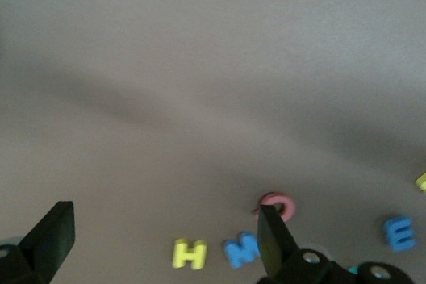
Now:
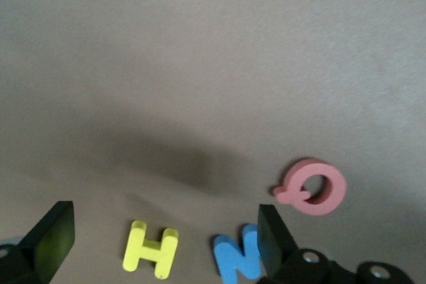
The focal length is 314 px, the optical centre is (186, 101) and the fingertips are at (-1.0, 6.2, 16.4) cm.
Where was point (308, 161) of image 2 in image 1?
[273, 194]
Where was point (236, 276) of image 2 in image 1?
[239, 261]
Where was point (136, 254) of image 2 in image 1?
[180, 258]
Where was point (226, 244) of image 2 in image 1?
[231, 244]
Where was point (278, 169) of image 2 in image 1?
[258, 197]
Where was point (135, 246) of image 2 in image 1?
[178, 253]
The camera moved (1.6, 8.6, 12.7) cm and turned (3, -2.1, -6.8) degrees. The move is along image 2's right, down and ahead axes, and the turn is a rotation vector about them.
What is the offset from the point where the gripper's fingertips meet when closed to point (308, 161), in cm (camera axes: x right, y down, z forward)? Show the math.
Match in image 1: (273, 194)
Lens distortion: small
Corrected for the turn = (273, 194) rotated by (-3, 2.1, 6.8) degrees = (274, 224)
Parallax in y = 224 − 161 = 63 px
Pixels from centre = 224 − 101 = 123 px
Depth = (focal length × move down − pixels from centre × move ahead) ÷ parallax = (314 × 8.6 − 123 × 12.7) ÷ 63 = (2700.4 − 1562.1) ÷ 63 = 1138.3 ÷ 63 = 18.1 cm
Right of the camera = (x − centre x) × depth ÷ focal length = (308 − 186) × 18.1 ÷ 314 = 7.0 cm
Down from the camera = (y − centre y) × depth ÷ focal length = (161 − 101) × 18.1 ÷ 314 = 3.5 cm
Offset = (right, down, depth) − fingertips = (7.0, 3.5, 18.1) − (-1.0, 6.2, 16.4) = (8.0, -2.7, 1.7) cm
Between the fingers? no
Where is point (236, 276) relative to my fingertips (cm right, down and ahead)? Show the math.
Match in image 1: (239, 261)
Lens distortion: small, but the shift is too small to rely on once the turn is undone
Estimated depth ≈ 19.3 cm
Right of the camera = (x − centre x) × depth ÷ focal length = (236 − 186) × 19.3 ÷ 314 = 3.1 cm
Down from the camera = (y − centre y) × depth ÷ focal length = (276 − 101) × 19.3 ÷ 314 = 10.8 cm
Offset = (right, down, depth) − fingertips = (3.1, 10.8, 19.3) − (-1.0, 6.2, 16.4) = (4.1, 4.6, 2.9) cm
Between the fingers? no
